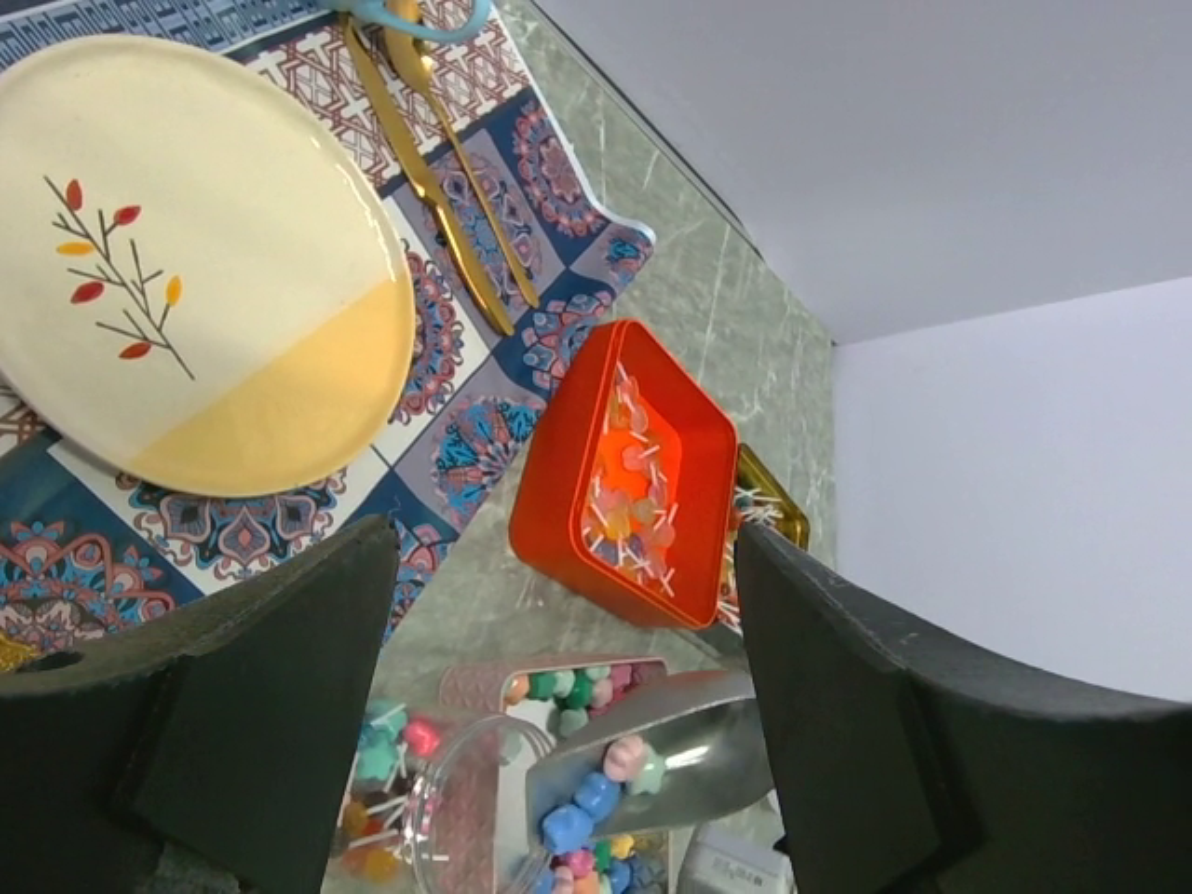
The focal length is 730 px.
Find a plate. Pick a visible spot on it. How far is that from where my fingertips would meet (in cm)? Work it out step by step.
Where the fingertips would meet: pixel (564, 538), depth ≈ 14.9 cm
Plate: pixel (209, 293), depth ≈ 33.1 cm
Forward = object depth − fingertip depth = 33.1 − 14.9 = 18.2 cm
Right of the fingertips ≈ -17.0 cm
Down from the fingertips ≈ -9.0 cm
Distance = √(forward² + right² + down²) = √(18.2² + (-17.0)² + (-9.0)²) = 26.5 cm
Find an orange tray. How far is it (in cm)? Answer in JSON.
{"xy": [544, 529], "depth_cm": 46.3}
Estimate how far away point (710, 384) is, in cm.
73.6
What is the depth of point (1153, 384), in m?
0.842
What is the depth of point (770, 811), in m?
0.726
